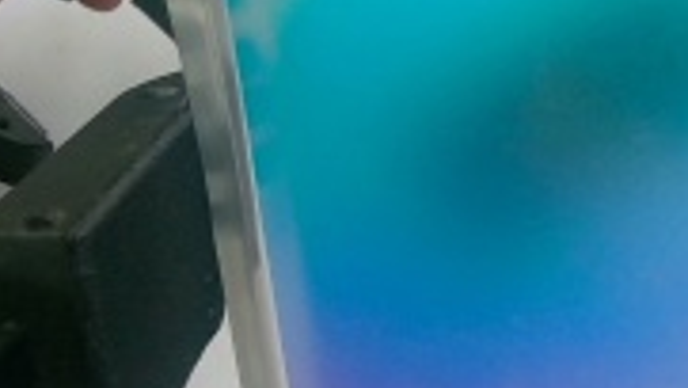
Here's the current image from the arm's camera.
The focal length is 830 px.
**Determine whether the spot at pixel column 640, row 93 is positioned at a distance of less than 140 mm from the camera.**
Yes

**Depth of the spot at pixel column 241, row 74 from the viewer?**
~3.2 in

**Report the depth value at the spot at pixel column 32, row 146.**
~8.7 in

